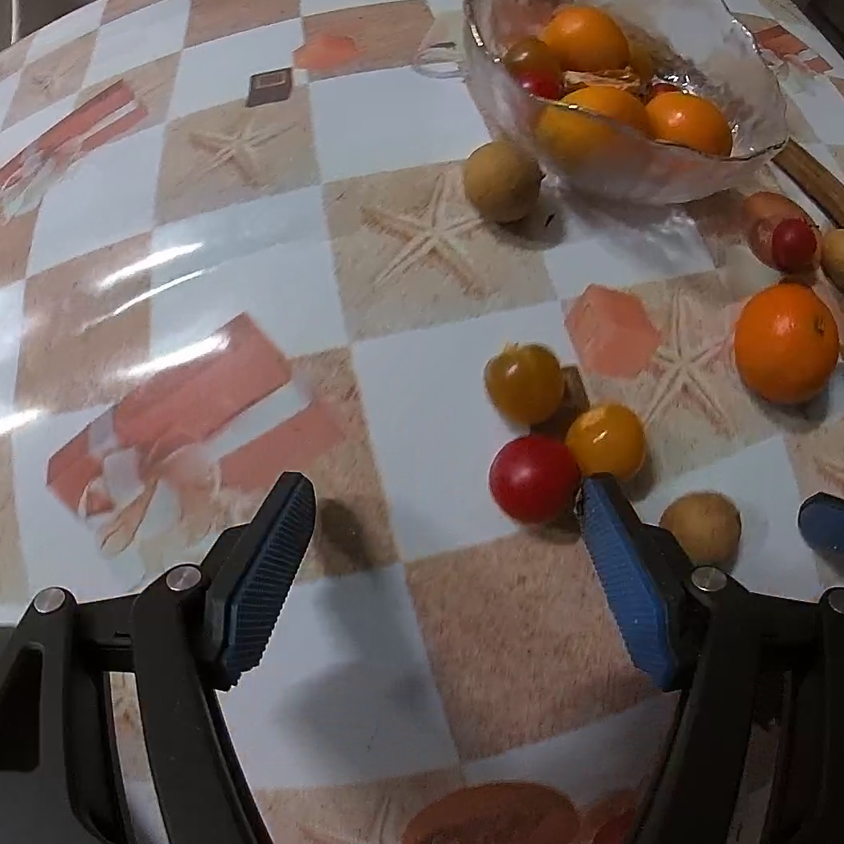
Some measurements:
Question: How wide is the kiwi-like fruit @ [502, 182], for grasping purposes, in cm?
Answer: My estimate is 2.7 cm.

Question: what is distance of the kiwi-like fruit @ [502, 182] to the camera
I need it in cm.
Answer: It's about 14.2 cm away.

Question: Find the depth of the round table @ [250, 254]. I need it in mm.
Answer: Estimated at 151 mm.

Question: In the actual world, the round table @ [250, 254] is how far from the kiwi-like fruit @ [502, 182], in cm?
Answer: Close to 8.4 cm.

